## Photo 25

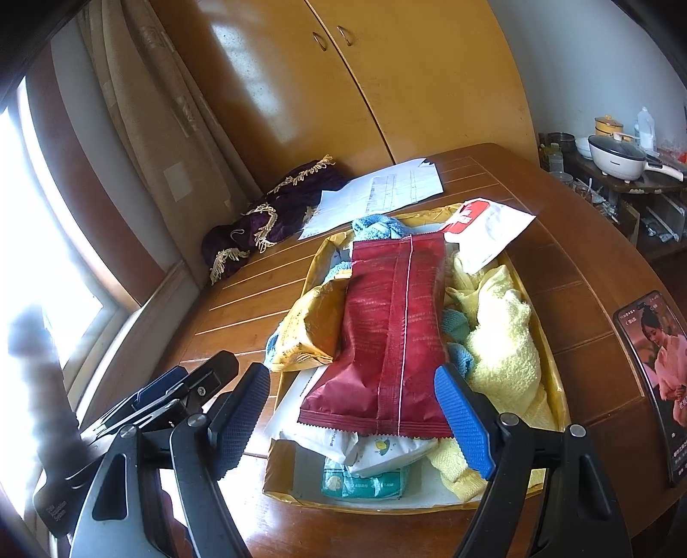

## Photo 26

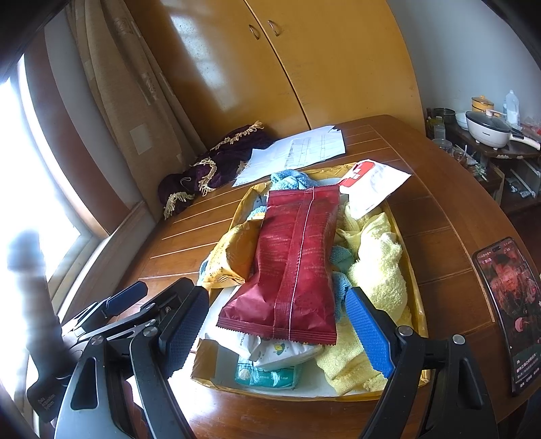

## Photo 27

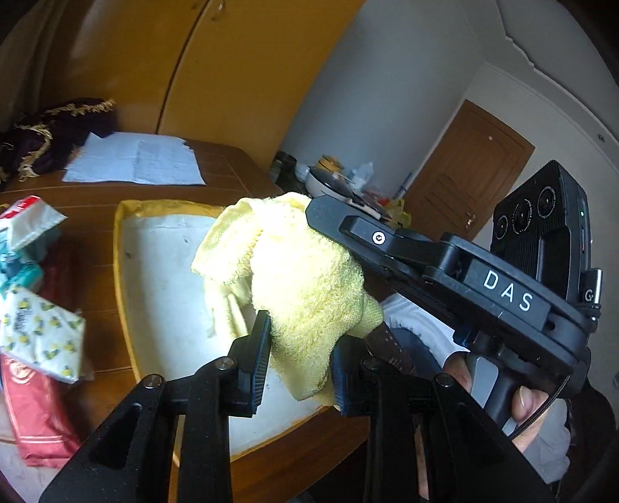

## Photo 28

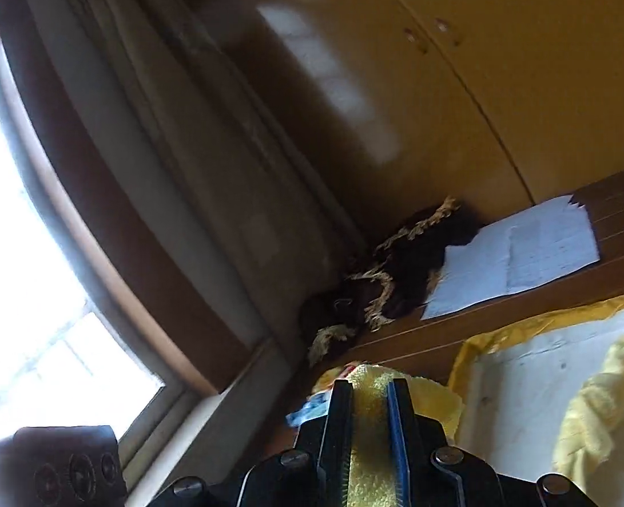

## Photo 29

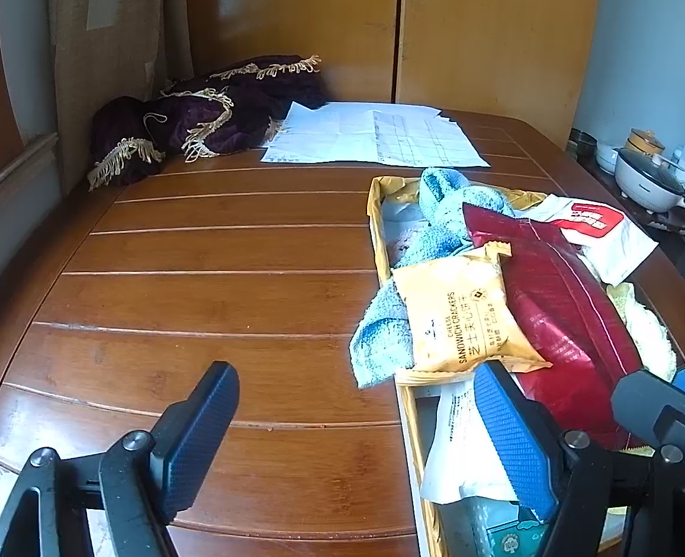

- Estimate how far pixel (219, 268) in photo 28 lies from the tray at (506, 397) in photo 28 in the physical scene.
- 53.8 centimetres
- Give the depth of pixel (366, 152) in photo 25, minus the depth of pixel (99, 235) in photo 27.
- 41.9 centimetres
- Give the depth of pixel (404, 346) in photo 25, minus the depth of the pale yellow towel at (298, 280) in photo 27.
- 3.3 centimetres
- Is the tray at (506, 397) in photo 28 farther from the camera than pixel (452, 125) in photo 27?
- no
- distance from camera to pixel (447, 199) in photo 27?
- 234.5 centimetres
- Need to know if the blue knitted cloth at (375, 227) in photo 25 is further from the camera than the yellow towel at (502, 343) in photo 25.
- yes
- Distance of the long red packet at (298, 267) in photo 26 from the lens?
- 15.0 centimetres
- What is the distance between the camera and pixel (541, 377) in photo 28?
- 26.9 centimetres
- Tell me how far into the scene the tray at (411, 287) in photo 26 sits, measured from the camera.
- 13.5 centimetres
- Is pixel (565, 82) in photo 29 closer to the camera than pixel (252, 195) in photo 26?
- no
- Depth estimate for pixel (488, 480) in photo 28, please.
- 5.8 centimetres
